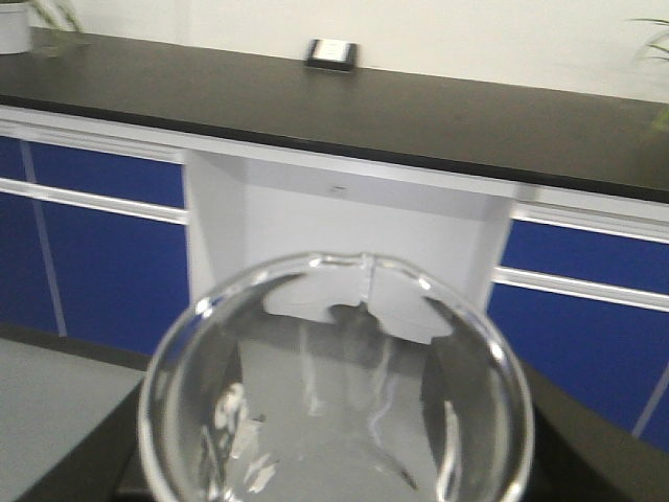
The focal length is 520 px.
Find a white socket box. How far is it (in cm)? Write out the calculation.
Pixel: (332, 53)
Edge pixels: (307, 51), (357, 57)
Size in pixels = √((357 - 307)² + (57 - 51)²) = 50 px
Physical size ≈ 15.4 cm
Distance = focal length × physical size / size in pixels = 520 × 15.4 / 50 = 160.2 cm
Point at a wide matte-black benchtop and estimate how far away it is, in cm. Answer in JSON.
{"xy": [418, 110], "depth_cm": 122.6}
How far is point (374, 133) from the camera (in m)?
1.05
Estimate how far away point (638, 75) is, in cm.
146.0
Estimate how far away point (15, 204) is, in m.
1.27
